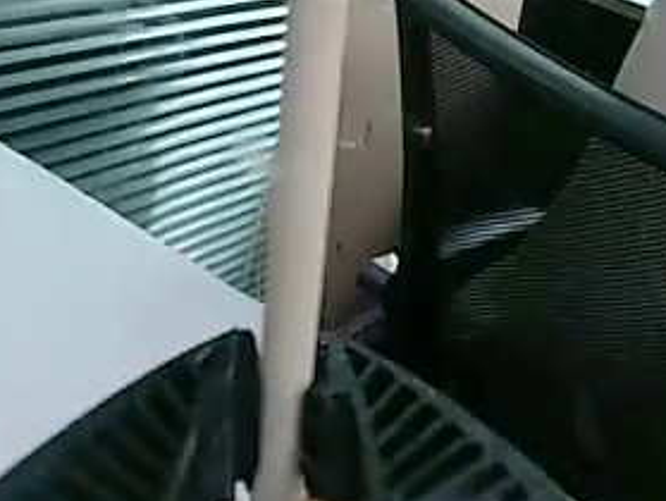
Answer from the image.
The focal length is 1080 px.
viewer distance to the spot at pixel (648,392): 76 centimeters.
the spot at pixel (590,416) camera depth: 81 centimeters.
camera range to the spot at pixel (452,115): 75 centimeters.
